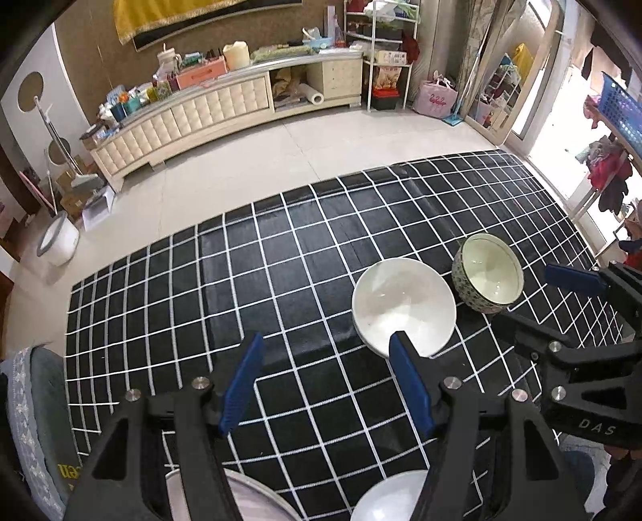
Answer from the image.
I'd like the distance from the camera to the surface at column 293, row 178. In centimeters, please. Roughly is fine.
102
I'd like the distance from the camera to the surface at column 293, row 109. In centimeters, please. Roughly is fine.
124
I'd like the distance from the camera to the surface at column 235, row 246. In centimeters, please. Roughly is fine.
34
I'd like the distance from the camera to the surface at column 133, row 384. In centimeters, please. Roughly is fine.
23
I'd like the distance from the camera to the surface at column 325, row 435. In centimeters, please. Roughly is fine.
22
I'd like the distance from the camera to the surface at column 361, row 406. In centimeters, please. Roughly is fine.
23
